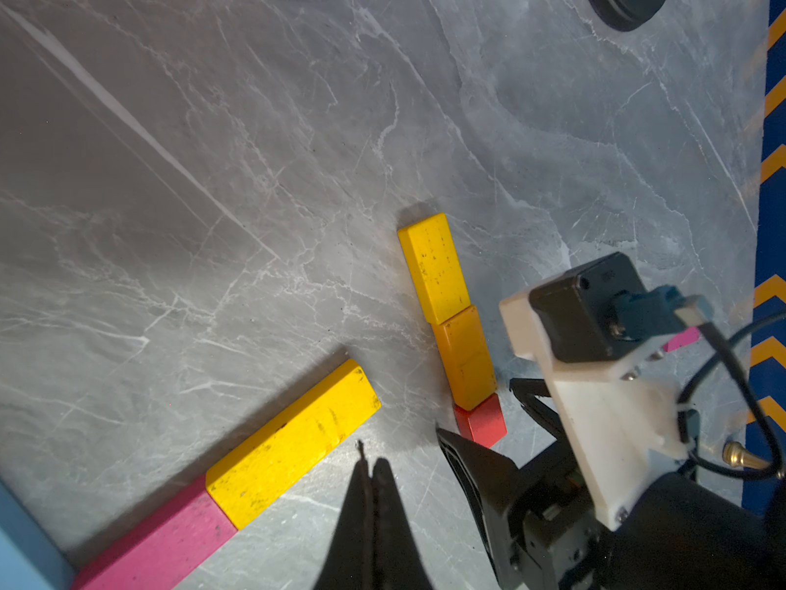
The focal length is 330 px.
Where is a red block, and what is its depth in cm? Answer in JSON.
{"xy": [481, 425], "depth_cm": 22.8}
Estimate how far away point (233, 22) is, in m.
0.160
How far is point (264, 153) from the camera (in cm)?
16.9
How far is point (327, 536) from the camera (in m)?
0.199
